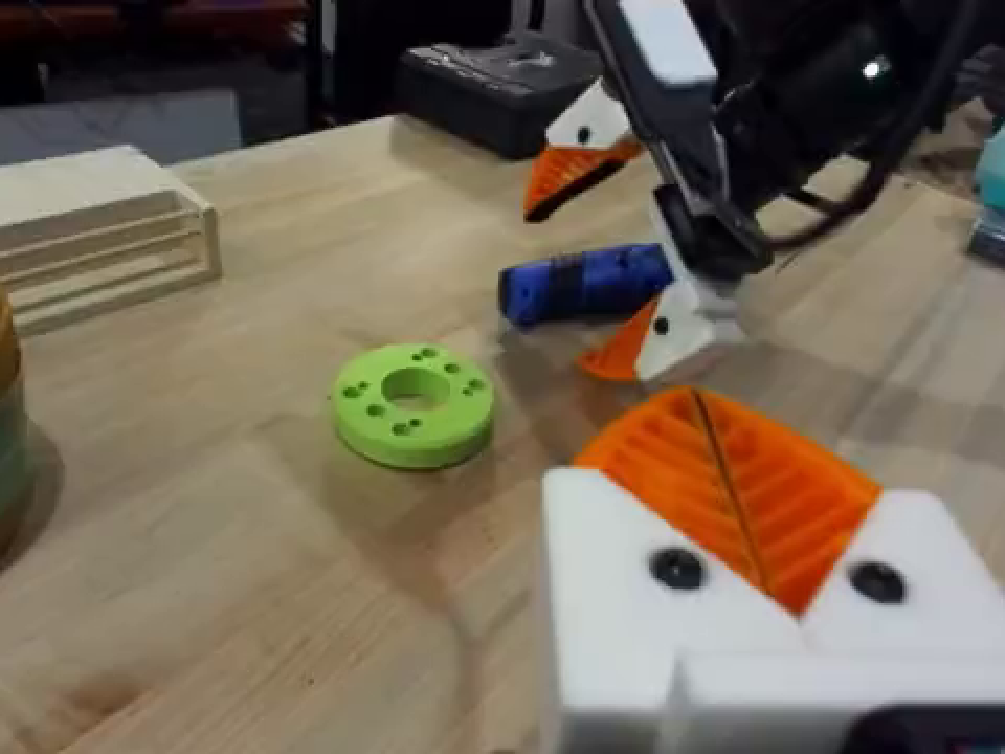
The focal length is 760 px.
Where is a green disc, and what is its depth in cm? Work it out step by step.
Location: (415, 401)
Opposite edges: (333, 406), (493, 406)
Span in the image = 493 − 333 = 160 px
Actual span ≈ 8.4 cm
Distance from the camera = focal length × actual span ÷ span in the image = 760 × 8.4 ÷ 160 = 39.9 cm
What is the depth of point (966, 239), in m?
0.751
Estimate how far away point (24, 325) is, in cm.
42.9
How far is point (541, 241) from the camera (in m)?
0.619
